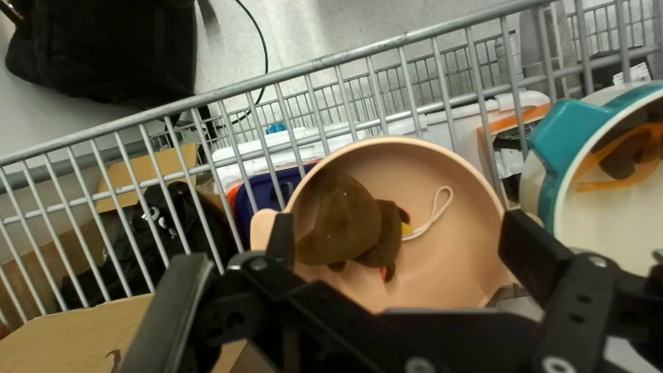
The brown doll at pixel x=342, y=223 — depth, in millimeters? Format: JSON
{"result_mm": 210}

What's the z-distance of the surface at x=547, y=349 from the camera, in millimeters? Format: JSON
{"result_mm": 73}

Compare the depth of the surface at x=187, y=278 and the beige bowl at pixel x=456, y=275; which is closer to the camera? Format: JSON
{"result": "surface at x=187, y=278"}

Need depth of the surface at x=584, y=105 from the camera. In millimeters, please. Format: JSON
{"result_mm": 170}

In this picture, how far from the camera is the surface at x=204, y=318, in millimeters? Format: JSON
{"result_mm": 105}

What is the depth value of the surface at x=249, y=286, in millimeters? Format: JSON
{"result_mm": 108}

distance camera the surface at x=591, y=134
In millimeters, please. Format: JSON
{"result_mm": 170}

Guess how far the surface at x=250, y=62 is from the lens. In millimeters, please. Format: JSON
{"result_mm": 948}

